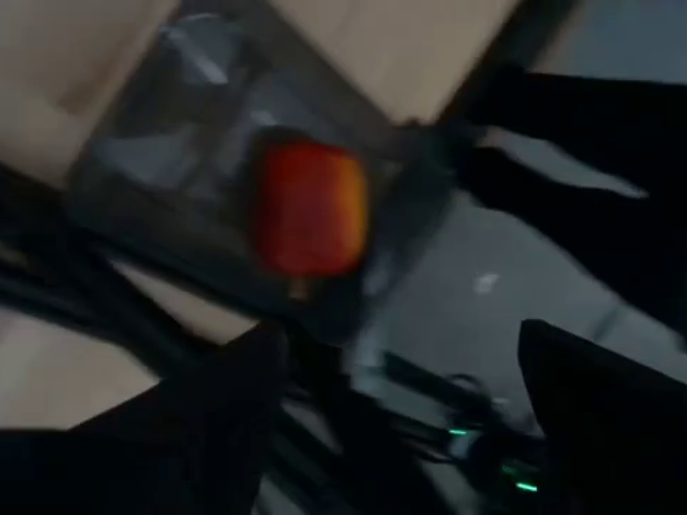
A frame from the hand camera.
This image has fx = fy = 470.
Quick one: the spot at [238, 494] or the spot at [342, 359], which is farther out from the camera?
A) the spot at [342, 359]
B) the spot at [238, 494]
A
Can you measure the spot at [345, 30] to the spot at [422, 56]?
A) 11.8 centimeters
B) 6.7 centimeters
B
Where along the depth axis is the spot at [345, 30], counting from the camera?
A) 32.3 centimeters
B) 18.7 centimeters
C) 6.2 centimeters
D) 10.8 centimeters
A
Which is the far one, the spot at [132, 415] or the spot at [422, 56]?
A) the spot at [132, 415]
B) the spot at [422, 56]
B
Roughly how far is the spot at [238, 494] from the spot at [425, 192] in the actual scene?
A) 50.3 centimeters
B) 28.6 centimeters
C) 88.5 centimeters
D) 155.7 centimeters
B
